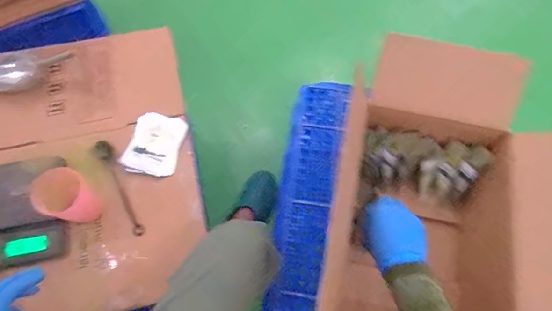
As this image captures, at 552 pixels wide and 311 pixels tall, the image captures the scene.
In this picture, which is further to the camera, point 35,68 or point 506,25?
point 506,25

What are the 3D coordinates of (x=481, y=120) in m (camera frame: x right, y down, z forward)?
(0.350, -0.060, 0.634)

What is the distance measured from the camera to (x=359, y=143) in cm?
67.3

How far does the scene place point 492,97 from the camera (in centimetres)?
61.3

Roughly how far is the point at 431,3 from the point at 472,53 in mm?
1433

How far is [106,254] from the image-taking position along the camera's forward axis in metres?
0.68

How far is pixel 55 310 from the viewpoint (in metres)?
0.63

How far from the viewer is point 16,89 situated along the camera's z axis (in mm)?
804

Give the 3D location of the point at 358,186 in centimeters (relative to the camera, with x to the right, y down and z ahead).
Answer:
(15.0, 5.6, 67.8)

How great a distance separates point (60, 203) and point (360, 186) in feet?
1.76

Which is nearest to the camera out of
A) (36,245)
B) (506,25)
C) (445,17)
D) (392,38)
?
(392,38)

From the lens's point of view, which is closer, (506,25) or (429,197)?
(429,197)

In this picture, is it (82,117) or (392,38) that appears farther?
(82,117)

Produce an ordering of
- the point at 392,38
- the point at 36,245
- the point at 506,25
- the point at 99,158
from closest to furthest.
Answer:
the point at 392,38 < the point at 36,245 < the point at 99,158 < the point at 506,25

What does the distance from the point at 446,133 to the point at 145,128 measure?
58.8 centimetres

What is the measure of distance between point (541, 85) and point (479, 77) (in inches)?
35.67

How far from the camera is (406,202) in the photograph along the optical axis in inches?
28.56

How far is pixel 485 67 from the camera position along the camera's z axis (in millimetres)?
593

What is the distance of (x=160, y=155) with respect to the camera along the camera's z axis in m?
0.77

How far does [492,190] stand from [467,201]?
0.05m

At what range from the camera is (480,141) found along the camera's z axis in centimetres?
64.9

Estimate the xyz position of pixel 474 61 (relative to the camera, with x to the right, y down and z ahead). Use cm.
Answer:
(31.5, -15.0, 59.3)

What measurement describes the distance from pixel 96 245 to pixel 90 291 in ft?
0.27
